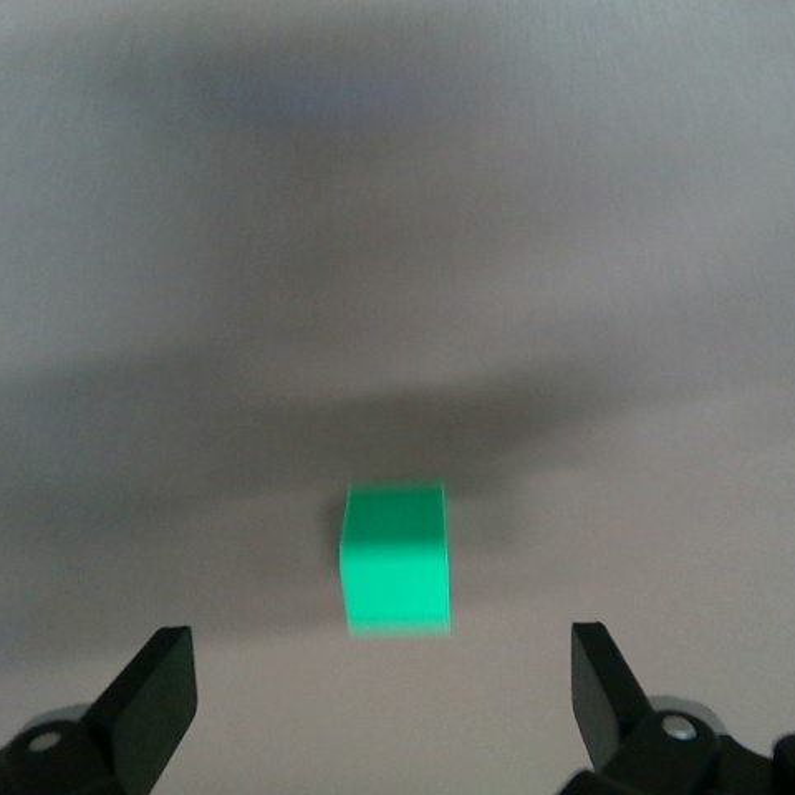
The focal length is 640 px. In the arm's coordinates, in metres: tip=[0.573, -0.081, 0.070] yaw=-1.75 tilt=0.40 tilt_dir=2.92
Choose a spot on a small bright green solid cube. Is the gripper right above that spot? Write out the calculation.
Small bright green solid cube: pixel (395, 534)
Spot straight below the gripper: (397, 456)
Error right in the image ≈ 0.000 m
Error up in the image ≈ -0.013 m
Image right, in the arm's axes = (cos(yaw), sin(yaw)) = (cos(-1.75), sin(-1.75)) = (-0.178, -0.984)
Image up, in the arm's axes = (-sin(yaw), cos(yaw)) = (0.984, -0.178)
Move = error right * image right + error up * image up = 0.000 * (-0.178, -0.984) + (-0.013) * (0.984, -0.178) = (-0.013, 0.002) m
Target = tip + move = (0.573, -0.081) + (-0.013, 0.002) = (0.560, -0.079) m
Distance to move = sqrt((-0.013)^2 + 0.002^2) = 0.013 m
Lined up (within 0.02 m)? 0.013 < 0.02, so yes
